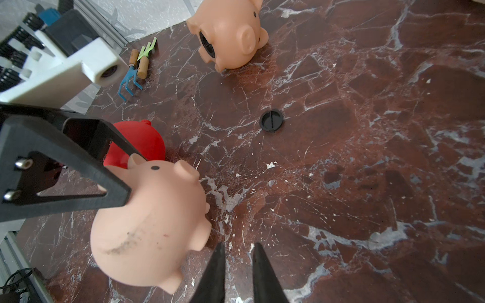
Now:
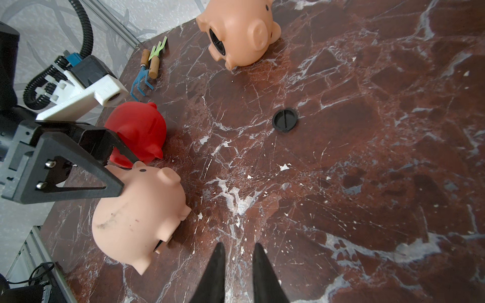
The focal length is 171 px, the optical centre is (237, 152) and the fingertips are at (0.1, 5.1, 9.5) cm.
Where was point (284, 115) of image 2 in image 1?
[270, 116]
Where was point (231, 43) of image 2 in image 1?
[220, 46]
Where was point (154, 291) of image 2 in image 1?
[142, 291]
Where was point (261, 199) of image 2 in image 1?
[248, 196]
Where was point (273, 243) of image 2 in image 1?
[260, 237]
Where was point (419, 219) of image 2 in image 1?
[389, 210]
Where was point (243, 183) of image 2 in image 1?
[231, 181]
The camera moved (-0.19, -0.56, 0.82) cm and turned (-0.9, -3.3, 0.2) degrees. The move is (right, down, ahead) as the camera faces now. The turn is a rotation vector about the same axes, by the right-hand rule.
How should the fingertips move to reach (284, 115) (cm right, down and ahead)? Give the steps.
In image 1: (270, 116)
Lens distortion: small
Without the rotation = (270, 116) rotated by (0.9, 3.3, -0.2) degrees = (280, 113)
Disparity in x = 280 - 284 = -4 px, too small to triangulate
Depth ≈ 24.4 cm
Right of the camera ≈ 6.8 cm
Down from the camera ≈ -5.0 cm
Offset = (right, down, depth) - fingertips = (6.8, -5.0, 24.4) - (0.1, 5.1, 9.5) = (6.7, -10.1, 14.9) cm
Between the fingers? no
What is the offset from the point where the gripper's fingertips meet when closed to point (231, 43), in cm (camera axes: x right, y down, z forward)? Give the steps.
In image 1: (220, 46)
Lens distortion: small
Without the rotation = (220, 46) rotated by (0.9, 3.3, -0.2) degrees = (229, 43)
Disparity in x = 229 - 231 = -2 px, too small to triangulate
Depth ≈ 26.4 cm
Right of the camera ≈ -0.9 cm
Down from the camera ≈ -15.9 cm
Offset = (right, down, depth) - fingertips = (-0.9, -15.9, 26.4) - (0.1, 5.1, 9.5) = (-1.0, -21.0, 16.9) cm
Between the fingers? no
